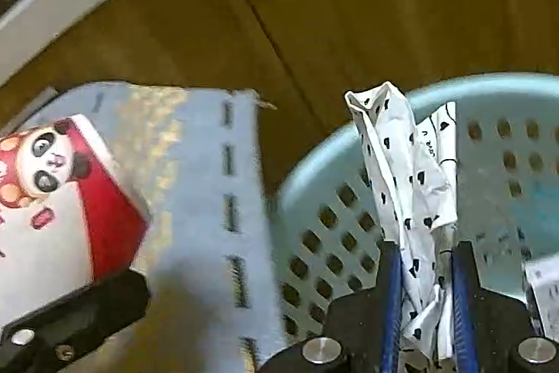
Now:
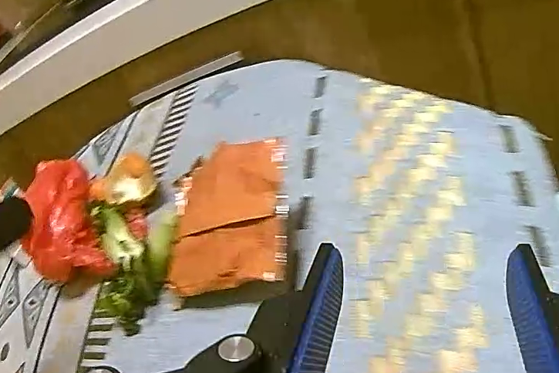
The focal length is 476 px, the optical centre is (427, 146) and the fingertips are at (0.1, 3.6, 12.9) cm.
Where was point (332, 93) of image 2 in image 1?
[105, 106]
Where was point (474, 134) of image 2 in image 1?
[201, 117]
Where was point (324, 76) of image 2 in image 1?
[103, 93]
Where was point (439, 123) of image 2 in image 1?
[173, 113]
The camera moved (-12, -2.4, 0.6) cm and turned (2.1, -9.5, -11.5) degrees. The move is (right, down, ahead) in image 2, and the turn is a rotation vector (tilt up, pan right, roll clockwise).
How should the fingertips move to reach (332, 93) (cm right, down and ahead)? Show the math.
Match in image 1: (105, 106)
Lens distortion: too large to triangulate
Depth ≈ 34.7 cm
Right of the camera ≈ -7.0 cm
Down from the camera ≈ -4.0 cm
From the fingertips = (right, down, depth) - fingertips = (-7.0, -4.0, 34.7) - (0.1, 3.6, 12.9) = (-7.1, -7.6, 21.8) cm
Is that point where the fingertips would close? no
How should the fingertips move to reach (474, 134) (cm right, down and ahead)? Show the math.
Match in image 1: (201, 117)
Lens distortion: too large to triangulate
Depth ≈ 29.2 cm
Right of the camera = (x - centre x) · depth / focal length = (474 - 427) · 29.2 / 476 = 2.9 cm
Down from the camera = (y - centre y) · depth / focal length = (134 - 146) · 29.2 / 476 = -0.7 cm
From the fingertips = (right, down, depth) - fingertips = (2.9, -0.7, 29.2) - (0.1, 3.6, 12.9) = (2.8, -4.3, 16.3) cm
Is that point where the fingertips would close? no
